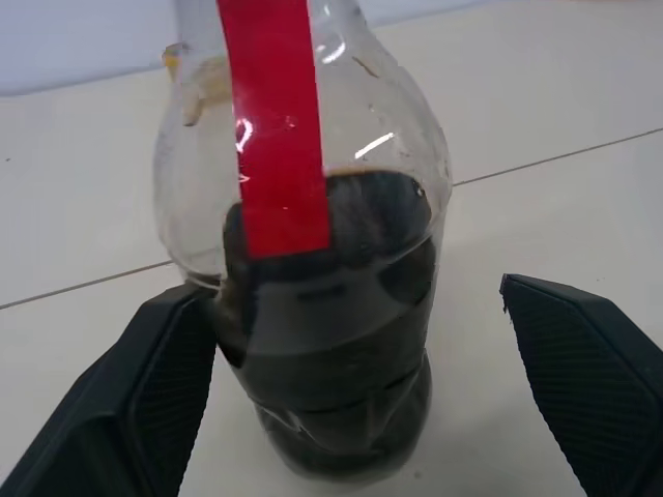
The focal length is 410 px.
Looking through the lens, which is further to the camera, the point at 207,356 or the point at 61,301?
the point at 61,301

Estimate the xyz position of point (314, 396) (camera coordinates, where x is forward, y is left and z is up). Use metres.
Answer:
(0.085, 0.004, -0.031)

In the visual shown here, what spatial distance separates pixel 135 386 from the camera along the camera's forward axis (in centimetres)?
6.0

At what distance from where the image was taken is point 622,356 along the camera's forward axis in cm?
6.3

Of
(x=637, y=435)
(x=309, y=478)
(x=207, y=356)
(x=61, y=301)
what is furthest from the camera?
(x=61, y=301)

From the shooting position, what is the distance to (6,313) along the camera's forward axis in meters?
0.22

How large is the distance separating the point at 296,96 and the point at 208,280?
0.04 m

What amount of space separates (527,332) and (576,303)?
0.055ft

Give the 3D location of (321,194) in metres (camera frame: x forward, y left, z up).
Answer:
(0.062, 0.002, 0.009)

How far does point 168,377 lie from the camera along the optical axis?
0.221 ft

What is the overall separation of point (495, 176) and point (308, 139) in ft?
0.73

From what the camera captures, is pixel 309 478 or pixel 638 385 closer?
pixel 638 385

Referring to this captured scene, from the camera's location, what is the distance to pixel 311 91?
63 mm

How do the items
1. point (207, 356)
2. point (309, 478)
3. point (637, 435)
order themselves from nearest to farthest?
point (637, 435)
point (207, 356)
point (309, 478)

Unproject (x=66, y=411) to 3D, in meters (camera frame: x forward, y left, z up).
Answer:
(0.057, 0.038, -0.023)

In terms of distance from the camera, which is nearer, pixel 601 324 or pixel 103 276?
pixel 601 324

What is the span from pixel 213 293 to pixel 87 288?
0.19 m

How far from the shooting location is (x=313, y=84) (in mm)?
62

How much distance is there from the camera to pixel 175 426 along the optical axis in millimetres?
69

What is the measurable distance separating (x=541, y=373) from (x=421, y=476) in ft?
0.21

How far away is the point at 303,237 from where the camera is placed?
62mm

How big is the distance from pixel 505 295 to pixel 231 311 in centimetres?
6.6

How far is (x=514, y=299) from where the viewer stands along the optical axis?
0.314ft
